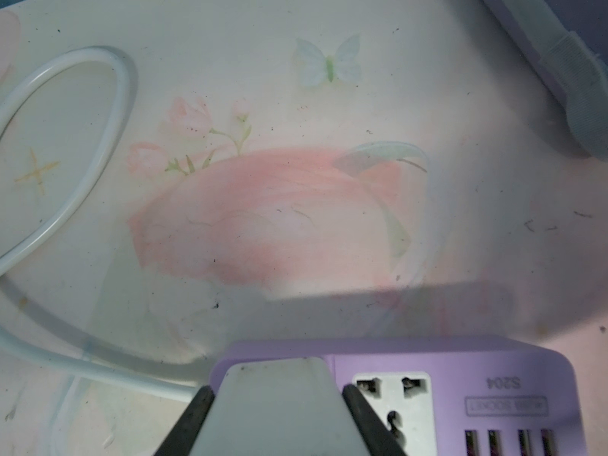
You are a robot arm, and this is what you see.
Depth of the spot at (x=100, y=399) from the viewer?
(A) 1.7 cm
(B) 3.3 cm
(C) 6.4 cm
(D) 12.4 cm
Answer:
(D) 12.4 cm
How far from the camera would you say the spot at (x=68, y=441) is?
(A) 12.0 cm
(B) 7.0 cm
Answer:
(A) 12.0 cm
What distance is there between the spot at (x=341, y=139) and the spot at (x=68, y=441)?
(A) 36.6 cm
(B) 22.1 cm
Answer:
(B) 22.1 cm
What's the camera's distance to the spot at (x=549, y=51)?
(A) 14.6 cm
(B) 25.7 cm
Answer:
(A) 14.6 cm
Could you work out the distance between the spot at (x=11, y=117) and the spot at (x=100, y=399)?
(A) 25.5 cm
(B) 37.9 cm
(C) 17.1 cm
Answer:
(C) 17.1 cm
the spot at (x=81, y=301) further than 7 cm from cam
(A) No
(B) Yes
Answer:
(B) Yes
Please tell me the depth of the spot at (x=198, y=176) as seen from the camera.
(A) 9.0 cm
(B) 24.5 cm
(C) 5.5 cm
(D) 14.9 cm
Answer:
(D) 14.9 cm
